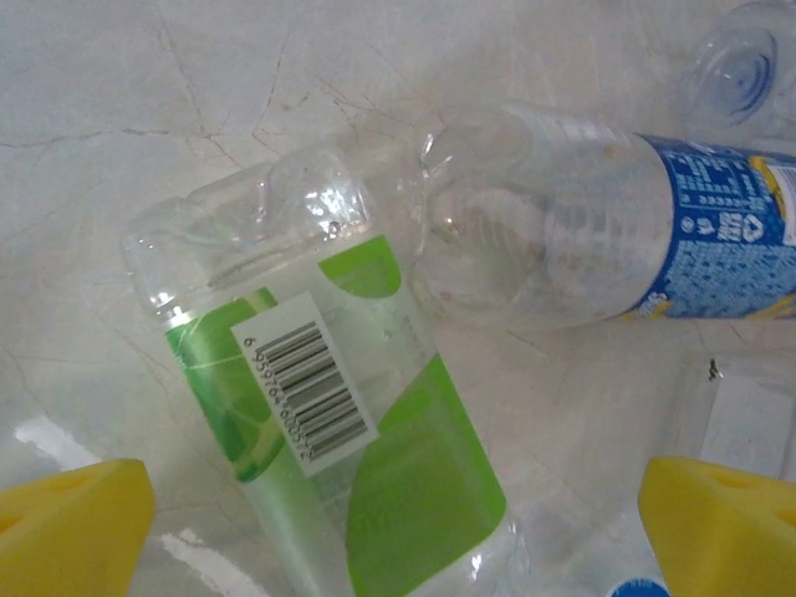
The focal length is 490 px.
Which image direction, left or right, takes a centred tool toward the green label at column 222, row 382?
left
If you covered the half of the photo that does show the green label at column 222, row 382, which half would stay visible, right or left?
right
